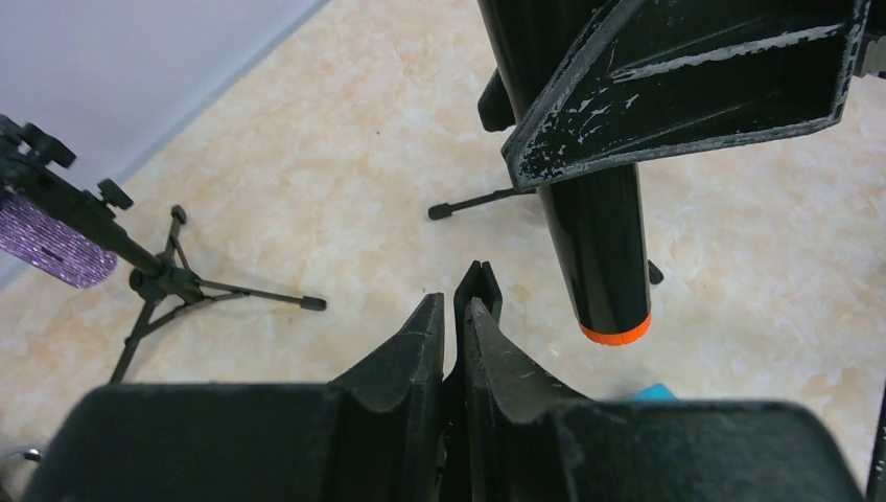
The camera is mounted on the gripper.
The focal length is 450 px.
- How far ahead, along the approach direction, is the glittery purple microphone from the gripper fingers? Report lengths in cm.
- 12.4 centimeters
- How far must I translate sideways so my jaws align with the glittery purple microphone? Report lengths in cm.
- left 28.7 centimeters
